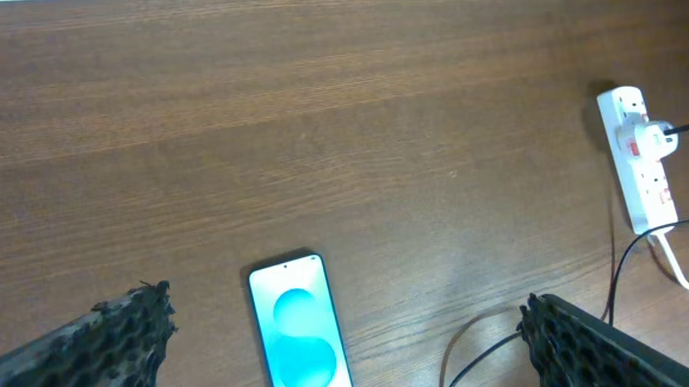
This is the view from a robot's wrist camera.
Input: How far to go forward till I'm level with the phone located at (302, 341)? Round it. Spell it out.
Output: nineteen centimetres
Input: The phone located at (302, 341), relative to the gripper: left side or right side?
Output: left
